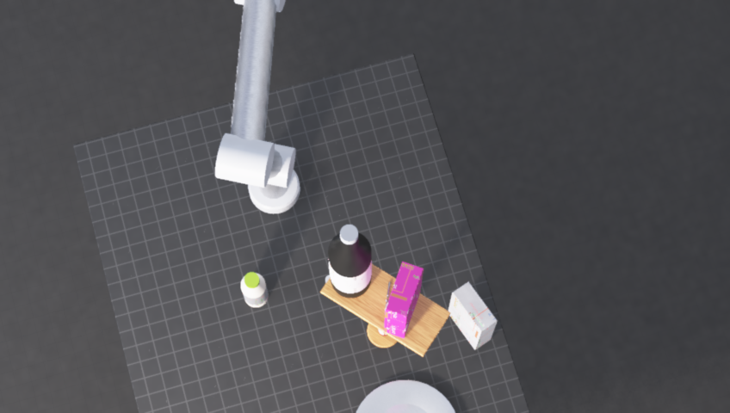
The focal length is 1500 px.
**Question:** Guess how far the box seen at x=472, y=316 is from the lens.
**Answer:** Around 9.3 feet

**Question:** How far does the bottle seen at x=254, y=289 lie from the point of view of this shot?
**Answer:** Around 9.6 feet

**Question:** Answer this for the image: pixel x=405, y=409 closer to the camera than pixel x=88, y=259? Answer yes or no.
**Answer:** Yes

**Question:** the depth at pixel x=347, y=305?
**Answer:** Around 9.1 feet

